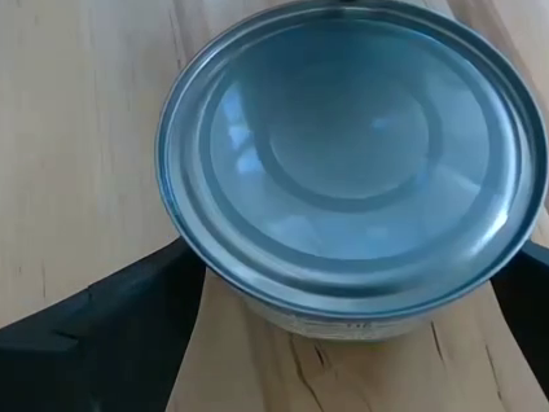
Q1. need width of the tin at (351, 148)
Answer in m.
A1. 0.079 m.

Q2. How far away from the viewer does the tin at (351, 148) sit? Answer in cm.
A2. 9.2 cm.

